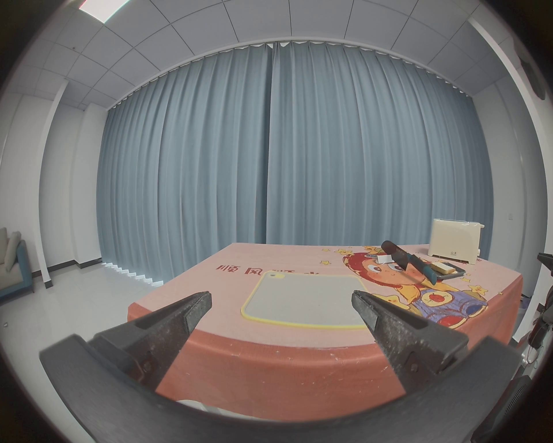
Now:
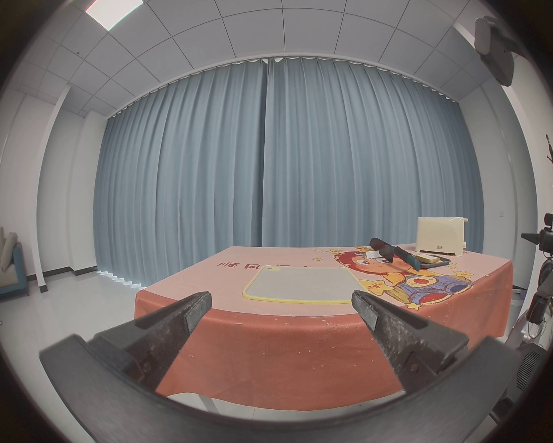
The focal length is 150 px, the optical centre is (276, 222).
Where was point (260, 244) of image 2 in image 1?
[264, 237]
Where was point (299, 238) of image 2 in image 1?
[305, 231]
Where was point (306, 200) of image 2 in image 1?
[313, 192]
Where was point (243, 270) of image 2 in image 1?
[244, 276]
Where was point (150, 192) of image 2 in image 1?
[151, 184]
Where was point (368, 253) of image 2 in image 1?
[380, 257]
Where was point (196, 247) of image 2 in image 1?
[199, 239]
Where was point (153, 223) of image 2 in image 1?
[155, 215]
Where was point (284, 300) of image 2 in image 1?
[288, 324]
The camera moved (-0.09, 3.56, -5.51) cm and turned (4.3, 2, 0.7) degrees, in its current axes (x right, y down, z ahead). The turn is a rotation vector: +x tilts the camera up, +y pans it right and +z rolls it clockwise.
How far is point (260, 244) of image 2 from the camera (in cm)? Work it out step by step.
Match in image 1: (264, 237)
Lens distortion: small
Corrected for the turn = (264, 237) rotated by (-4.3, -2, -0.7) degrees = (259, 249)
Disparity in y = 249 - 244 = 5 px, too small to triangulate
Estimated depth ~ 130.5 cm
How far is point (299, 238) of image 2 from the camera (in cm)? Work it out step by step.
Match in image 1: (305, 231)
Lens distortion: small
Corrected for the turn = (305, 231) rotated by (-4.3, -2, -0.7) degrees = (300, 242)
Disparity in y = 242 - 238 = 4 px, too small to triangulate
Estimated depth ~ 129.5 cm
